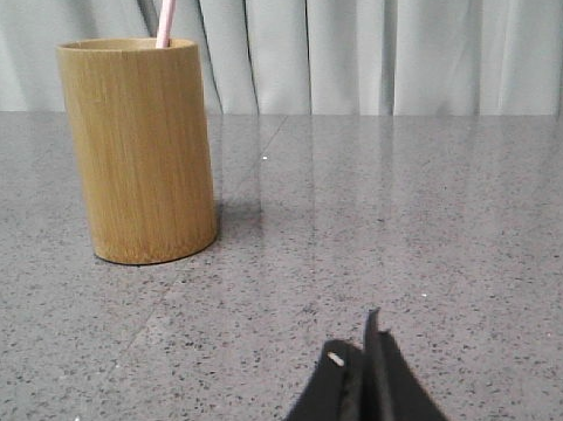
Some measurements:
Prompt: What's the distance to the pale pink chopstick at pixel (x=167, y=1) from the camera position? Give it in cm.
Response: 38 cm or so.

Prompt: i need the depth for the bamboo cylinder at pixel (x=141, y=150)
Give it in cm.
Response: About 34 cm from the camera.

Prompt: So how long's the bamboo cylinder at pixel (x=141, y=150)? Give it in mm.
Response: Estimated 149 mm.

